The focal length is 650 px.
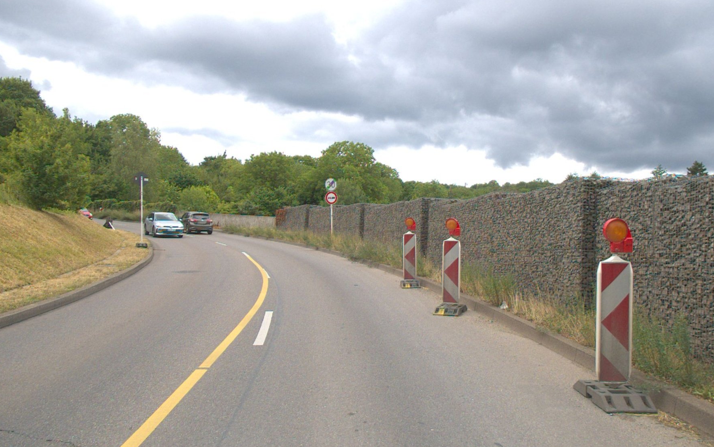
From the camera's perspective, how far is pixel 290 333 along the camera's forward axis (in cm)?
897

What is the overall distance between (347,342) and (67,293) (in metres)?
6.56

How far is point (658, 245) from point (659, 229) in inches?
7.7

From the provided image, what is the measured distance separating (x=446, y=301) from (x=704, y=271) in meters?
4.85

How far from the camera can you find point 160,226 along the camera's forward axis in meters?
40.8

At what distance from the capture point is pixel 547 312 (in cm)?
961

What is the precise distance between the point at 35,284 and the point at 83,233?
1220 cm

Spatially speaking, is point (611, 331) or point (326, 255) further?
point (326, 255)

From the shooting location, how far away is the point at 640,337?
6.15 meters

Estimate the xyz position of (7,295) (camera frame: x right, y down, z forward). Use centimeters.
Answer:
(-637, 124, 1185)

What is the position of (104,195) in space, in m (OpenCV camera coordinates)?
(-29.24, -3.11, 75.27)

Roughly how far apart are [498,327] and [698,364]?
397 centimetres

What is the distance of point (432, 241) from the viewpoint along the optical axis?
1926cm

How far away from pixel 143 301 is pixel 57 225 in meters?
12.0

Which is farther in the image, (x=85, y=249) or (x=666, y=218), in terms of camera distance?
(x=85, y=249)

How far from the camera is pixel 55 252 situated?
58.0 feet

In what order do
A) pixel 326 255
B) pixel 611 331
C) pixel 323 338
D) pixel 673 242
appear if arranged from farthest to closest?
pixel 326 255, pixel 323 338, pixel 673 242, pixel 611 331

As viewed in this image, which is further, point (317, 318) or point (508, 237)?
point (508, 237)

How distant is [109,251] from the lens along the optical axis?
24647mm

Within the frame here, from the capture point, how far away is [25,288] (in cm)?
1256

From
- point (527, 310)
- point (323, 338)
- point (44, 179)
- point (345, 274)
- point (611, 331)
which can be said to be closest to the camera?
point (611, 331)

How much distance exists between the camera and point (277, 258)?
24629 mm

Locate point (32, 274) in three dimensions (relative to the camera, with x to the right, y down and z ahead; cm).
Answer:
(-718, 108, 1438)
